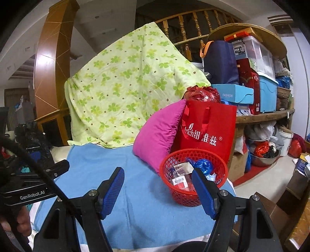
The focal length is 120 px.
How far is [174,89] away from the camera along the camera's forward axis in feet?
2.715

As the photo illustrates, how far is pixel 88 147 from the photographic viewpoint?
0.860 metres

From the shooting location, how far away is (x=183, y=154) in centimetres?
49.8

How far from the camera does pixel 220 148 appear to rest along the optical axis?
0.420 m

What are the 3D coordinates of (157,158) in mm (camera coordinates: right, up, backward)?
(5, -106, -581)

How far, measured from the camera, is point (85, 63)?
3030 millimetres

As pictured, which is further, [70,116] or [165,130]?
[70,116]

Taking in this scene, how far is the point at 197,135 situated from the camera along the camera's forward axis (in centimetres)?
51.4

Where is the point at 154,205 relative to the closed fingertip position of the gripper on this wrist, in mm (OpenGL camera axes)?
(-11, -224, -267)

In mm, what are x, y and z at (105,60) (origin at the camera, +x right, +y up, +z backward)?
(-573, 856, -1053)

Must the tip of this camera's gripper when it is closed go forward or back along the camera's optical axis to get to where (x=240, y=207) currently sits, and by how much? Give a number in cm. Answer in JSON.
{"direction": "back", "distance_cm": 6.6}

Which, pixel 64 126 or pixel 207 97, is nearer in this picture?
pixel 207 97

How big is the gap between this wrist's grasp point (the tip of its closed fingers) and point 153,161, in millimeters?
466

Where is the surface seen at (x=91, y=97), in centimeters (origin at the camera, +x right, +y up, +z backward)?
(-70.8, 43.0, -110.1)

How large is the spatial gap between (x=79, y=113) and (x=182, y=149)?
43.15 inches

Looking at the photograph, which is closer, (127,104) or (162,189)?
(162,189)

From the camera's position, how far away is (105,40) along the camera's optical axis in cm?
264.8

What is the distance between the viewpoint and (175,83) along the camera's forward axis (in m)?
0.812

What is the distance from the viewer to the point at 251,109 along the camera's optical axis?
0.648 meters

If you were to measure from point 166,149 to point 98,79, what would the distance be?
1094 mm

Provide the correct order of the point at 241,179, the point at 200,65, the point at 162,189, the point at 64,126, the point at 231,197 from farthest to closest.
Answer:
1. the point at 200,65
2. the point at 64,126
3. the point at 241,179
4. the point at 162,189
5. the point at 231,197

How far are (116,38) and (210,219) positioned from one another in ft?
15.087

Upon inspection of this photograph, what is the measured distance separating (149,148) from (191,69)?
66.9cm

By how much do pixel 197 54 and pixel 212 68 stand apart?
0.893 m

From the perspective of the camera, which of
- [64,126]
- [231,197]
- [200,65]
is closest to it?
[231,197]

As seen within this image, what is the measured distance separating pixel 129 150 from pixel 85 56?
428.2 centimetres

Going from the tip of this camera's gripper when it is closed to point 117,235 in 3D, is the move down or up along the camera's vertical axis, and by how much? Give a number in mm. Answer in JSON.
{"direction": "down", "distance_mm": 287}
